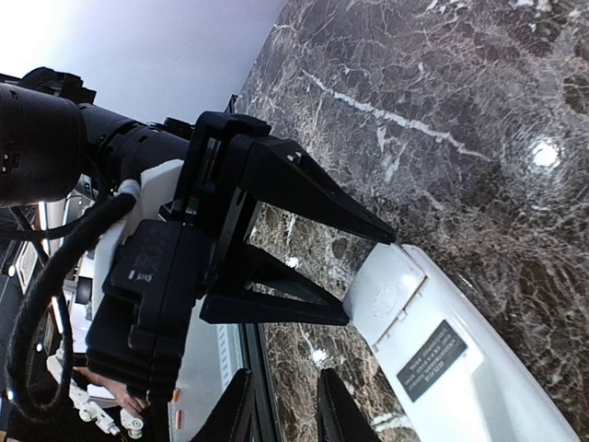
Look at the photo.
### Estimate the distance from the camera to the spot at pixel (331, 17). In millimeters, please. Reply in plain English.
The range from the camera to the spot at pixel (331, 17) is 309 mm.

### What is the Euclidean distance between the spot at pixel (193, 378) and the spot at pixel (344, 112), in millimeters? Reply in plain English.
The segment joining the spot at pixel (193, 378) and the spot at pixel (344, 112) has a length of 464 mm.

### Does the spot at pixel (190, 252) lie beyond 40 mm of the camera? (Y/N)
Y

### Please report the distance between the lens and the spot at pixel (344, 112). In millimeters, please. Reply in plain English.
The distance from the camera to the spot at pixel (344, 112) is 249 mm.

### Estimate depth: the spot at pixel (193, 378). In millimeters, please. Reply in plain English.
From the viewpoint of this photo, the spot at pixel (193, 378) is 471 mm away.

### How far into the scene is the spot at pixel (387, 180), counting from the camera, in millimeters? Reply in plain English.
From the viewpoint of this photo, the spot at pixel (387, 180) is 190 mm away.

